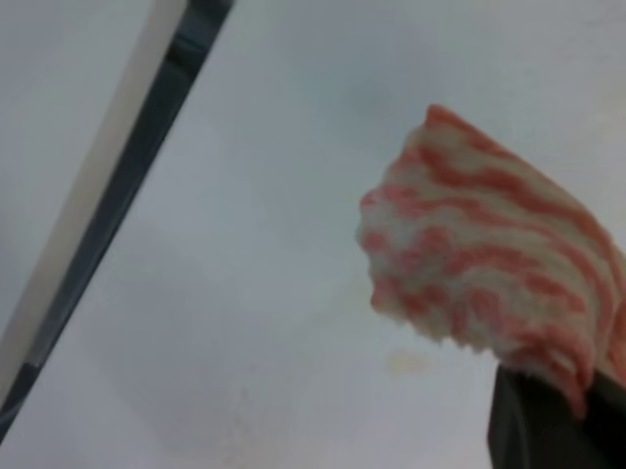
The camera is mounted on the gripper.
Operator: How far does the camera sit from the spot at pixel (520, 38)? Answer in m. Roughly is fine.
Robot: 0.32 meters.
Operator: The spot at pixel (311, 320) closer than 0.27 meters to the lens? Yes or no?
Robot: No.
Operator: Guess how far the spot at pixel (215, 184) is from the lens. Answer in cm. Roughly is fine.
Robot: 41 centimeters.
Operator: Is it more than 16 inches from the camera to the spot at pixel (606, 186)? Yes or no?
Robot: No.
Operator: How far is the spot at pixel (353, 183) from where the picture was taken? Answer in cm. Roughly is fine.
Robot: 36 centimeters.
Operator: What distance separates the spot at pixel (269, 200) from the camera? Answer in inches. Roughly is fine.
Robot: 15 inches.
